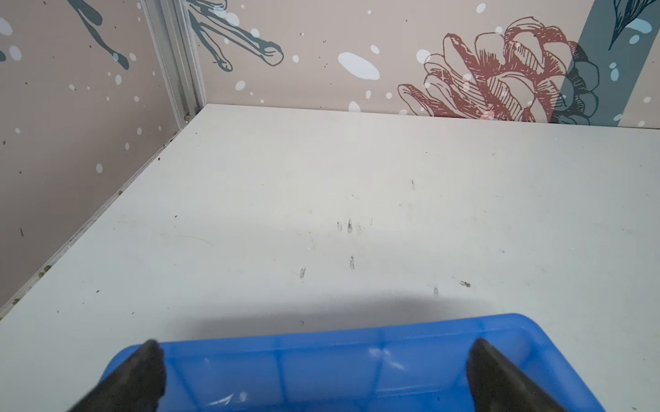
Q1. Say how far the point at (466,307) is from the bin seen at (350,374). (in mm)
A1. 109 millimetres

